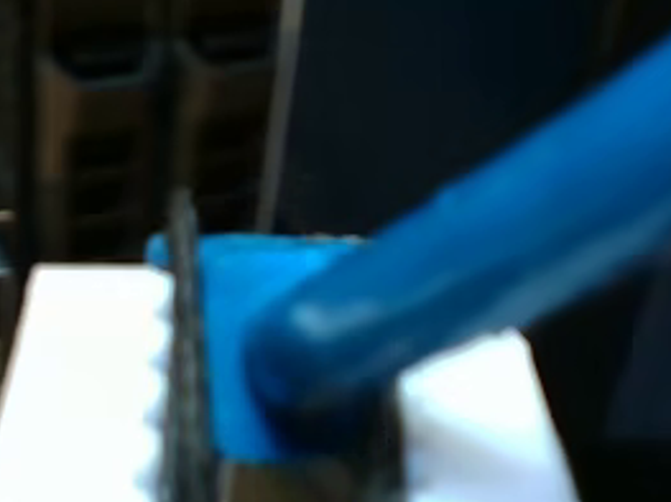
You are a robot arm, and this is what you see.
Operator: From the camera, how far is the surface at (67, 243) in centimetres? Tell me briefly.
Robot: About 34.0 cm from the camera.
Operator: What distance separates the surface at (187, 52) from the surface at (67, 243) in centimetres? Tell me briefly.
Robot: Estimated: 5.1 cm.
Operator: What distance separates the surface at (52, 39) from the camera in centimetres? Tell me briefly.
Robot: Depth: 30.5 cm.
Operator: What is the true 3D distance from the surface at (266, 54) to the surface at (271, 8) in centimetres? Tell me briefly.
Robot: approx 1.1 cm
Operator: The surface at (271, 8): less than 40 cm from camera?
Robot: Yes.
